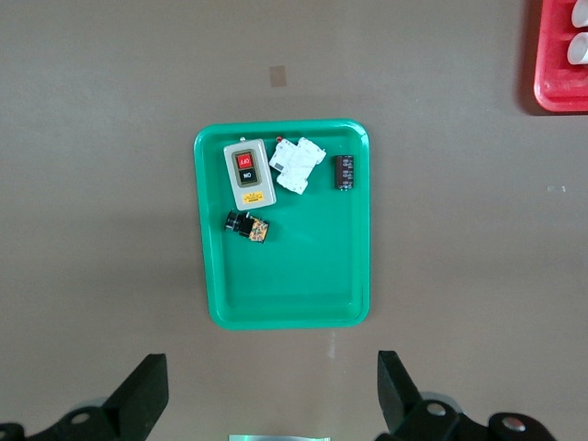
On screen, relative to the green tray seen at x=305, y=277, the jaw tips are lower.
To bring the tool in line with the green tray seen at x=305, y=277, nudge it right.
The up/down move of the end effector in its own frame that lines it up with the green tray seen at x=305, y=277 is 6.6 cm down.
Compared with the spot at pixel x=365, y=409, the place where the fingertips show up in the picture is higher.
